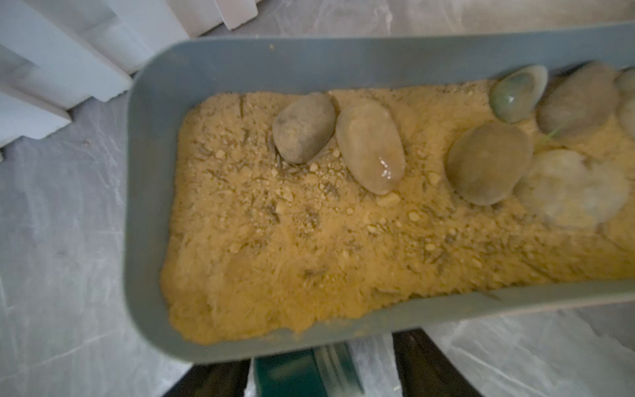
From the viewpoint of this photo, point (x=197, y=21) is 112 millimeters away.
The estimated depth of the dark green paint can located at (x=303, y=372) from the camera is 77 millimeters.
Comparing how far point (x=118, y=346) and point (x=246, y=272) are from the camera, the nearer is point (x=246, y=272).
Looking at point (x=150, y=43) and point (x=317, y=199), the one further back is point (x=150, y=43).
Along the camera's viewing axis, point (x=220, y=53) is 76 millimeters out.
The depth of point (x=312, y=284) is 78 millimeters.
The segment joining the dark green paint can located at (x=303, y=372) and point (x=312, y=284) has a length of 28 millimeters.
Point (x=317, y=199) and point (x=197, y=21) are 107 millimeters apart.
